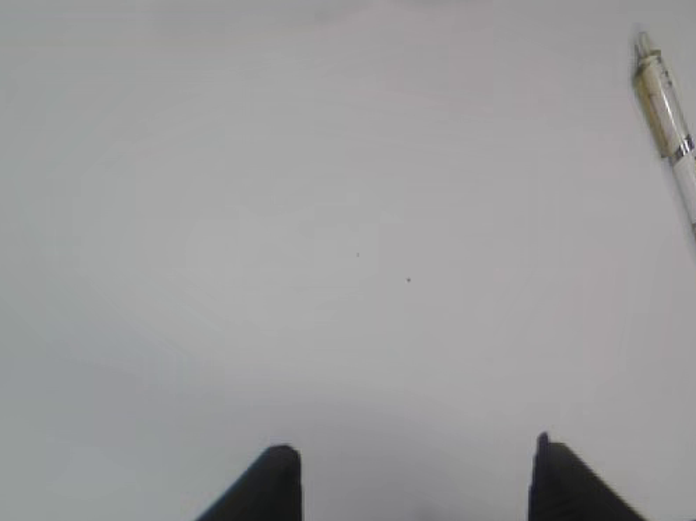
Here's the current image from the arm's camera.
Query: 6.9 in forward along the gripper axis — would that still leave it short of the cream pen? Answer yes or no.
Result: yes
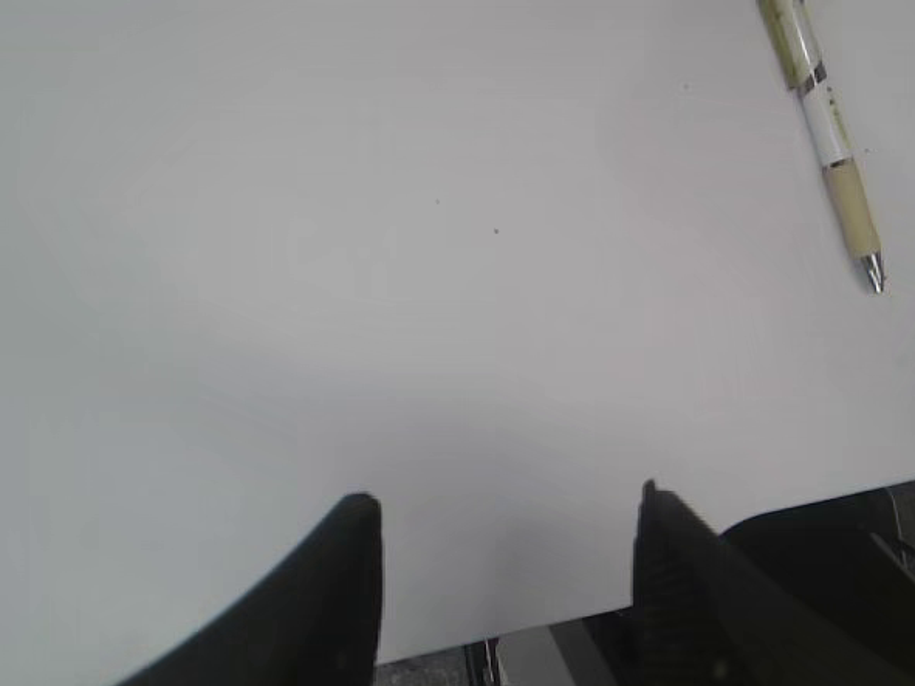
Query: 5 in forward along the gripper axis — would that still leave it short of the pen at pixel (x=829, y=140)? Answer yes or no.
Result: yes
